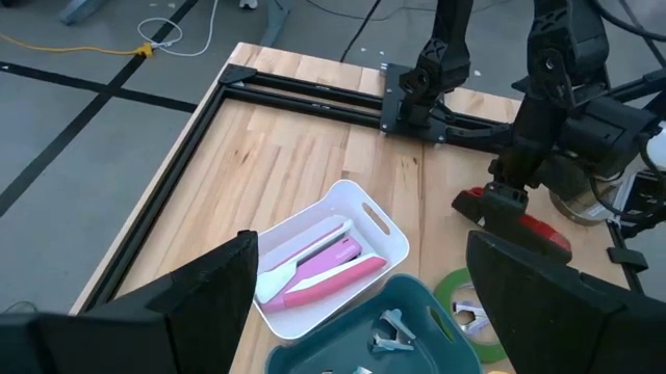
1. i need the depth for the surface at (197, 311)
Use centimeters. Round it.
7 cm.
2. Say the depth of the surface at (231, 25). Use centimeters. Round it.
232 cm.
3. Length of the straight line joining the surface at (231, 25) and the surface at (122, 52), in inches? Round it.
28 in.
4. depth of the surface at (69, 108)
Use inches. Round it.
67 in.
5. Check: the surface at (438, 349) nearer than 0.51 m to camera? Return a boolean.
True
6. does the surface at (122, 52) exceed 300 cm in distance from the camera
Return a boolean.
False
